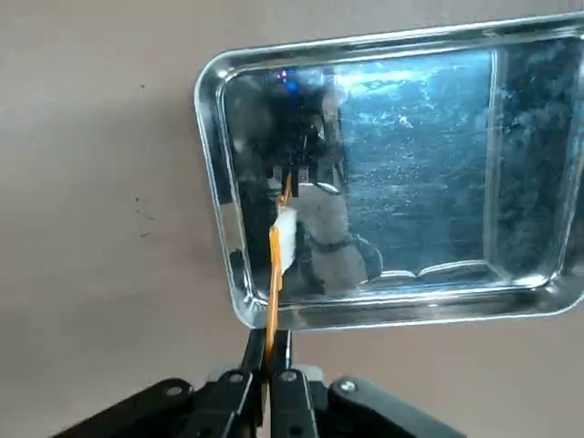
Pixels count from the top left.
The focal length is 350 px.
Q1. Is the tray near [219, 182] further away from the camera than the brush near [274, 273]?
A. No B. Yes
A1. B. Yes

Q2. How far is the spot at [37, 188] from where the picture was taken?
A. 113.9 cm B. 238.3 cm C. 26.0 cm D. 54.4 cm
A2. C. 26.0 cm

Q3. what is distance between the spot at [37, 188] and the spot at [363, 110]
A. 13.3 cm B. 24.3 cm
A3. B. 24.3 cm

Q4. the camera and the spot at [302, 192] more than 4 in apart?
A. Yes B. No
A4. A. Yes

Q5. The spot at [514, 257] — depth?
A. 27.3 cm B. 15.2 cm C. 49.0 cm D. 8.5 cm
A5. A. 27.3 cm

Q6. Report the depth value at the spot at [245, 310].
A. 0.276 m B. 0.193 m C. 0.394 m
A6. A. 0.276 m

